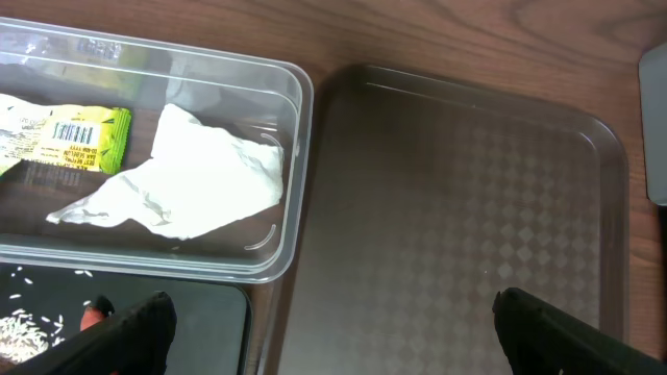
- Straight-line distance, gripper fingertips to the white napkin at 206,182, in m?
- Measured at the fingertips, my distance to the white napkin at 206,182 is 0.203 metres.
